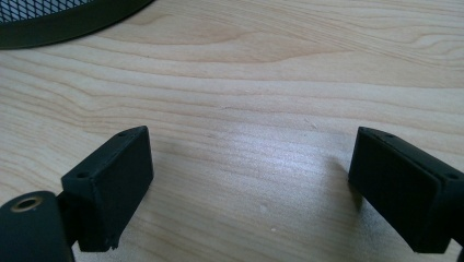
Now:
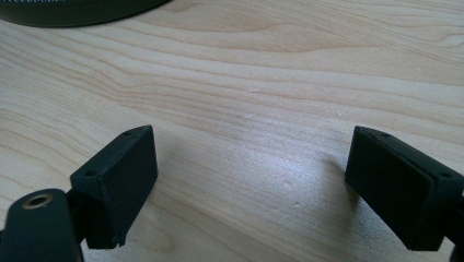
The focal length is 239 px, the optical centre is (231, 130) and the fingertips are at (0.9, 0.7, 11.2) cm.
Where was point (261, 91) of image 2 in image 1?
[233, 106]
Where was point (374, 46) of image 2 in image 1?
[348, 51]
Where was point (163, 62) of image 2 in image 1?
[129, 81]
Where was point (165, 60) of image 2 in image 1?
[132, 79]
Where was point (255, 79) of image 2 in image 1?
[227, 93]
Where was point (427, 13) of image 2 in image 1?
[399, 13]
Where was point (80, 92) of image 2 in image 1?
[40, 119]
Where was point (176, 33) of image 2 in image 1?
[143, 48]
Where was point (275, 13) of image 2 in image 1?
[246, 21]
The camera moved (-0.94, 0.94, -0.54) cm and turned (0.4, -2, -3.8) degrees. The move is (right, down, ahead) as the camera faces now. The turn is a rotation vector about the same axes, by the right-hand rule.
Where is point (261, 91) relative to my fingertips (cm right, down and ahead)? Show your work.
In image 1: (233, 106)
Lens distortion: small
With the camera's turn undone = (233, 106) rotated by (-0.4, 2, 3.8) degrees = (243, 108)
Shift in x = 243 - 261 = -18 px
Pixels from centre = 243 - 231 = 12 px
Depth = (focal length · move right - pixels from centre · move ahead) / shift = (239 · (-0.94) - 12 · (-0.54)) / (-18) = (-224.66 - (-6.48)) / (-18) = -218.18 / (-18) = 12.1 cm
Right of the camera = (x - centre x) · depth / focal length = (261 - 231) · 12.1 / 239 = 1.5 cm
Down from the camera = (y - centre y) · depth / focal length = (91 - 130) · 12.1 / 239 = -2.0 cm
From the fingertips = (right, down, depth) - fingertips = (1.5, -2.0, 12.1) - (0.9, 0.7, 11.2) = (0.6, -2.7, 0.9) cm
Between the fingers? no
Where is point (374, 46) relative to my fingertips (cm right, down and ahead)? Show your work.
In image 1: (348, 51)
Lens distortion: small
With the camera's turn undone = (348, 51) rotated by (-0.4, 2, 3.8) degrees = (363, 60)
Shift in y = 60 - 46 = 14 px
Pixels from centre = 60 - 130 = -70 px
Depth = (focal length · move down - pixels from centre · move ahead) / shift = (239 · 0.94 - (-70) · (-0.54)) / 14 = (224.66 - 37.8) / 14 = 186.86 / 14 = 13.3 cm
Right of the camera = (x - centre x) · depth / focal length = (374 - 231) · 13.3 / 239 = 8.0 cm
Down from the camera = (y - centre y) · depth / focal length = (46 - 130) · 13.3 / 239 = -4.7 cm
From the fingertips = (right, down, depth) - fingertips = (8.0, -4.7, 13.3) - (0.9, 0.7, 11.2) = (7.1, -5.4, 2.1) cm
Between the fingers? no
